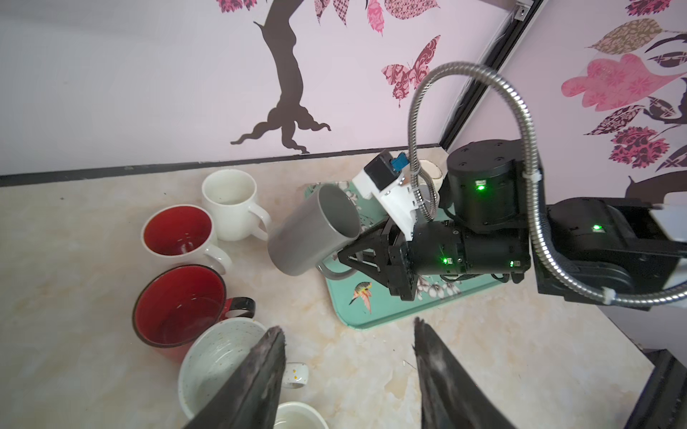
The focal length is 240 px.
Guess how far the white mug at (230, 208) is from the lens. Give it in cm. A rough figure will do. Just the number. 36
distance camera the speckled mug at (219, 356)
Give it in cm. A rough figure will do. Just the number. 30
